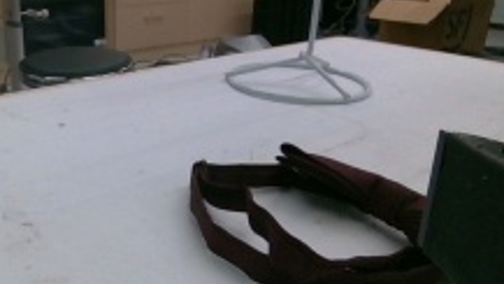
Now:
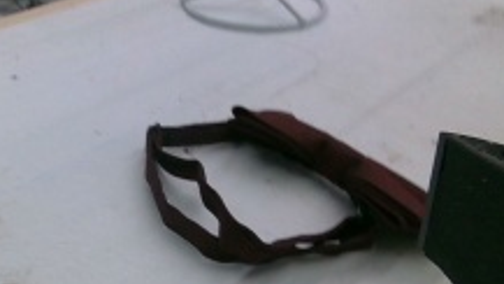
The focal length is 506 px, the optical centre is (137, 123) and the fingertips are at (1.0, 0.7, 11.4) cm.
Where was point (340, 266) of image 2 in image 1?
out of view
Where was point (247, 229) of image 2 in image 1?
[301, 243]
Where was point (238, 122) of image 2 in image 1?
[288, 159]
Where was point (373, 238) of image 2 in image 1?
[436, 276]
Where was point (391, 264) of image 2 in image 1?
out of view
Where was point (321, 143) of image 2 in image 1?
[374, 181]
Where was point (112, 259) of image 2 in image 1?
[153, 276]
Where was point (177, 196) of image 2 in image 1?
[224, 223]
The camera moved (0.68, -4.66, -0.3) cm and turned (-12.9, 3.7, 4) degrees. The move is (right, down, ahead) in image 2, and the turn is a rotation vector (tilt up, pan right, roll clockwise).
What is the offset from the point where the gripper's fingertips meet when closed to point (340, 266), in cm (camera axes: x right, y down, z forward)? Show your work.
Same point in image 1: out of view, so can't triangulate
Estimated depth ≈ 22.3 cm
Right of the camera = (x − centre x) × depth ÷ focal length = (340 − 137) × 22.3 ÷ 506 = 8.9 cm
Down from the camera = (y − centre y) × depth ÷ focal length = (266 − 123) × 22.3 ÷ 506 = 6.3 cm
Offset = (right, down, depth) − fingertips = (8.9, 6.3, 22.3) − (1.0, 0.7, 11.4) = (7.9, 5.6, 10.9) cm
If I closed now, would that point be between the fingertips? no
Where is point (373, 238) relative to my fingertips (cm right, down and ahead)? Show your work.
Same point in image 1: (436, 276)
Lens distortion: small
Without the rotation = (436, 276) rotated by (12.9, -3.7, -4) degrees = (389, 136)
Shift in y = 136 − 238 = -102 px
Pixels from centre = 136 − 123 = 13 px
Depth = (focal length × move down − pixels from centre × move ahead) ÷ shift = (506 × (-4.66) − 13 × (-0.3)) ÷ (-102) = (-2357.96 − (-3.9)) ÷ (-102) = -2354.06 ÷ (-102) = 23.1 cm
Right of the camera = (x − centre x) × depth ÷ focal length = (373 − 137) × 23.1 ÷ 506 = 10.8 cm
Down from the camera = (y − centre y) × depth ÷ focal length = (238 − 123) × 23.1 ÷ 506 = 5.2 cm
Offset = (right, down, depth) − fingertips = (10.8, 5.2, 23.1) − (1.0, 0.7, 11.4) = (9.8, 4.5, 11.7) cm
If I closed now, would that point be between the fingertips? no
